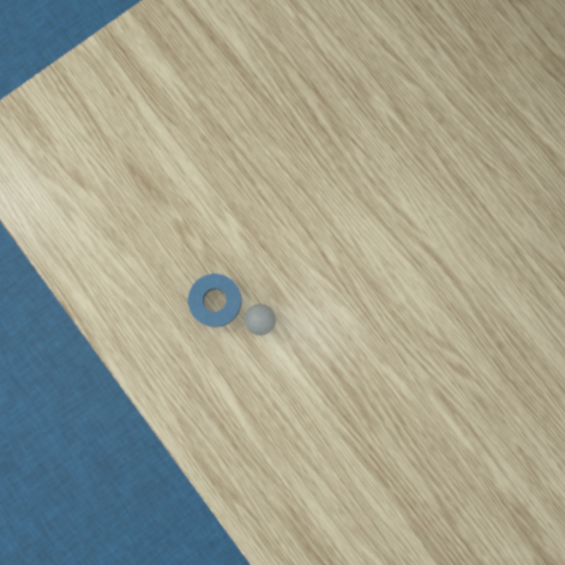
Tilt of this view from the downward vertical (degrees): 7°
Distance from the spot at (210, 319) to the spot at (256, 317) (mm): 66 millimeters
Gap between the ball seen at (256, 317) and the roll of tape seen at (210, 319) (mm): 10 millimeters
